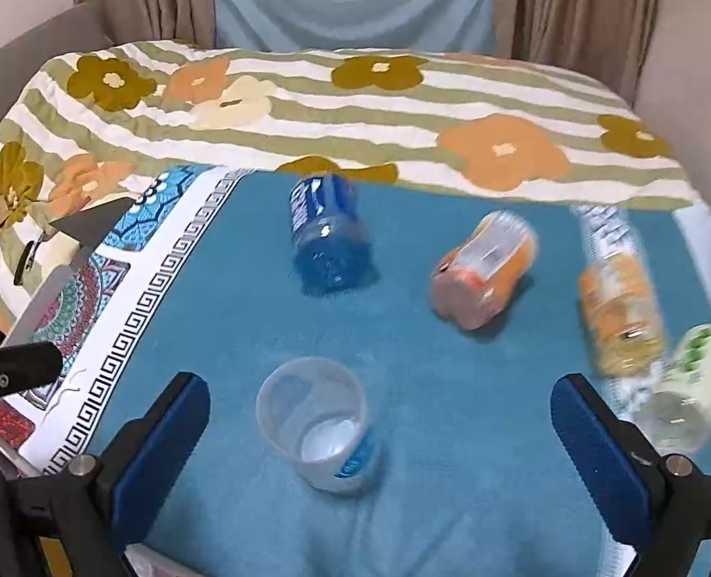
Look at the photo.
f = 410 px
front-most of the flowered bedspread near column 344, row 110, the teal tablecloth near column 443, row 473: the teal tablecloth
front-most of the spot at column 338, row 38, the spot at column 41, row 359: the spot at column 41, row 359
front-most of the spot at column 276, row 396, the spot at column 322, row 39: the spot at column 276, row 396
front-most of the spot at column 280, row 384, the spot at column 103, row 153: the spot at column 280, row 384
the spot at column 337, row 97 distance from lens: 37.1 inches
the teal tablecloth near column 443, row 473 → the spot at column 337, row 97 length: 36.6 inches
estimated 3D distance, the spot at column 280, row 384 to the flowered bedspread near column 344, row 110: 32.6 inches
